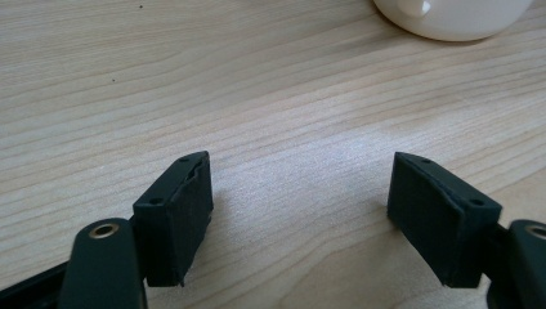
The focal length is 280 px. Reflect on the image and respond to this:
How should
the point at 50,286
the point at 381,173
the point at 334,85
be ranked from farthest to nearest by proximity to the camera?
1. the point at 334,85
2. the point at 381,173
3. the point at 50,286

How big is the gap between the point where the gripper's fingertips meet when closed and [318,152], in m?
0.01

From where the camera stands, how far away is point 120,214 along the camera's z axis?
105mm

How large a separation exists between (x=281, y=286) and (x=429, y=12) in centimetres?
14.2

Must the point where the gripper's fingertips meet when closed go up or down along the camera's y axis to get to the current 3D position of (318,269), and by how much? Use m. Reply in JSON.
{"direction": "down", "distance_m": 0.032}

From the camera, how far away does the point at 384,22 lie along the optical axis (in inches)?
6.30

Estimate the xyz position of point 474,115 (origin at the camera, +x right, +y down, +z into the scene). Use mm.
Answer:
(93, -18, 127)

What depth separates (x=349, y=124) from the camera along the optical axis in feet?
0.41

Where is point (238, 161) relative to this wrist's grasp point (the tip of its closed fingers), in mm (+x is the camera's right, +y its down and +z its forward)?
(-24, -5, 3)

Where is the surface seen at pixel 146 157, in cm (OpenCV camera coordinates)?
(-5.3, 0.1, 11.7)

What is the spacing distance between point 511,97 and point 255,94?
123mm

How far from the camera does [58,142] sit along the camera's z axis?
12.1 centimetres

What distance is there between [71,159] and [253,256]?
0.286 ft

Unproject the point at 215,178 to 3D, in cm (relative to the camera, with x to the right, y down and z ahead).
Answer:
(-2.3, 0.9, 11.3)

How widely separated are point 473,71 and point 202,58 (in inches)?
5.47

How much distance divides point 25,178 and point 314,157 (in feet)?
0.39

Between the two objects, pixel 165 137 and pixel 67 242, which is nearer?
pixel 67 242

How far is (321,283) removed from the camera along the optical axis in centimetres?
9.3

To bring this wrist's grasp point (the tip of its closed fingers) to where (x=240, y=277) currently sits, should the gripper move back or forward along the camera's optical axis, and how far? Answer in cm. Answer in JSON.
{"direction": "back", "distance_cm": 1.9}

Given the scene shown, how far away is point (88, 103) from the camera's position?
0.431 feet

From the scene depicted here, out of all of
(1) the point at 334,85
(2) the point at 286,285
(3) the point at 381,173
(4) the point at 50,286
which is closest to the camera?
(4) the point at 50,286

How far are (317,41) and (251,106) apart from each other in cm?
5.6

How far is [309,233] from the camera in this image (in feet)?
0.33

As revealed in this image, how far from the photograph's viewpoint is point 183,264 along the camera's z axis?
0.07 meters

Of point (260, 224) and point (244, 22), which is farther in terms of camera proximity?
point (244, 22)

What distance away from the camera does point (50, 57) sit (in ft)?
0.48
